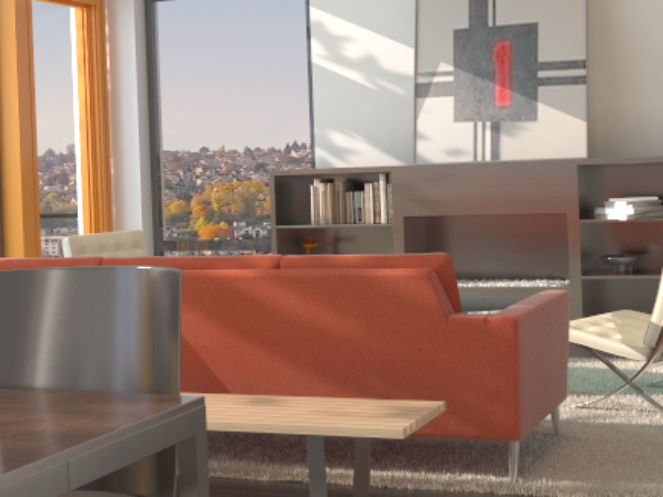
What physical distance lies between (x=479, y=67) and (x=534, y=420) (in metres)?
4.69

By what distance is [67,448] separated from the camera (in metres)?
2.31

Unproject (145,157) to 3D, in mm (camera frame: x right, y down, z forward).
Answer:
(-1459, -711, 10524)

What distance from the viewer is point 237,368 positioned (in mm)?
5120

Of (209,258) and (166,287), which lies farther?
(209,258)

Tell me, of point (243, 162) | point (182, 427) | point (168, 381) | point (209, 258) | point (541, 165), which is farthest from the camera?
point (243, 162)

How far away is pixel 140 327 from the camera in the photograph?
3.03 metres

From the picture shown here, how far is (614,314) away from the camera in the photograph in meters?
6.57

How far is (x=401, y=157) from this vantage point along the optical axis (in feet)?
32.3

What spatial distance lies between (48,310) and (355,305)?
194 centimetres

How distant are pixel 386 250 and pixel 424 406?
5.19 metres

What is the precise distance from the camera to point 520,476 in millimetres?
4981

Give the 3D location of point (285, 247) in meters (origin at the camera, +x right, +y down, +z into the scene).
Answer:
(-0.33, -0.01, 9.64)

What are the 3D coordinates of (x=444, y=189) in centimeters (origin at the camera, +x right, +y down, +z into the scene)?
(75, -39, 904)

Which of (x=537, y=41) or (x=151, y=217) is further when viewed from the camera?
(x=151, y=217)

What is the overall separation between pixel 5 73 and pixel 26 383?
6.59m

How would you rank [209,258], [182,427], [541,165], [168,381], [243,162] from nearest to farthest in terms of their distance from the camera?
1. [182,427]
2. [168,381]
3. [209,258]
4. [541,165]
5. [243,162]

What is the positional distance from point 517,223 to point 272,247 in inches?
68.7

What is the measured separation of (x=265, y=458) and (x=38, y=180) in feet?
16.1

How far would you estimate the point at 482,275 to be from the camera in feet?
29.5

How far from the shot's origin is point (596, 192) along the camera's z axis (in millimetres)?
9218

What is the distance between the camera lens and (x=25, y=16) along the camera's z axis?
9351mm

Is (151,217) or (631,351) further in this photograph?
(151,217)
